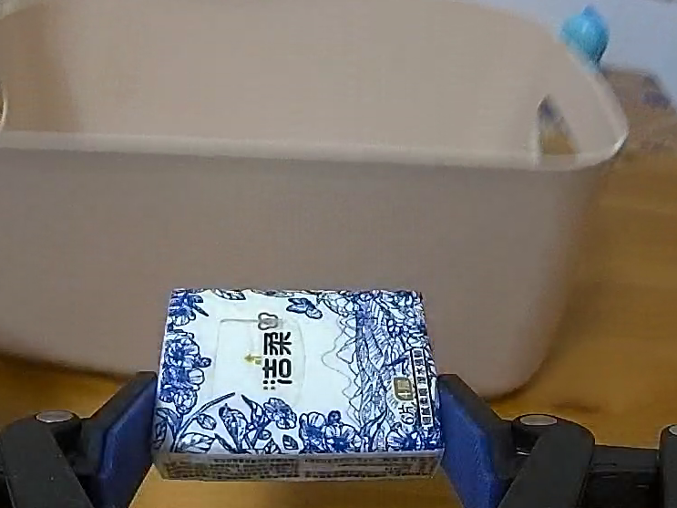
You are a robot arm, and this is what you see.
From the camera's viewpoint, the farther of the beige storage bin at pixel [250, 212] and the blue-and-white tissue pack at pixel [300, 372] is the beige storage bin.
The width across the blue-and-white tissue pack at pixel [300, 372] works out to 2.2 inches.
